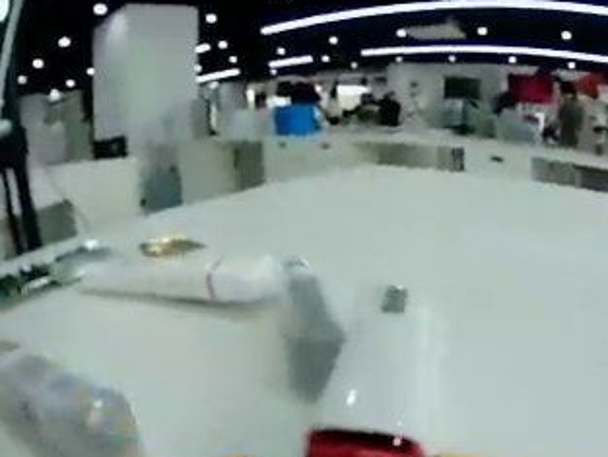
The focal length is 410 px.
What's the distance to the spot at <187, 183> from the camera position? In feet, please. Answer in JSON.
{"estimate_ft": 12.7}
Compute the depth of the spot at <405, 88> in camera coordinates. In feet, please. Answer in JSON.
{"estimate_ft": 17.1}
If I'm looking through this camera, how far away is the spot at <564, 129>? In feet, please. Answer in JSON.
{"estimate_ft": 10.3}
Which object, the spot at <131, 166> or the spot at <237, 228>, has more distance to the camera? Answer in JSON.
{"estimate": "spot at <131, 166>"}
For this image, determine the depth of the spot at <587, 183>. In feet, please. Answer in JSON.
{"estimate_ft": 8.0}
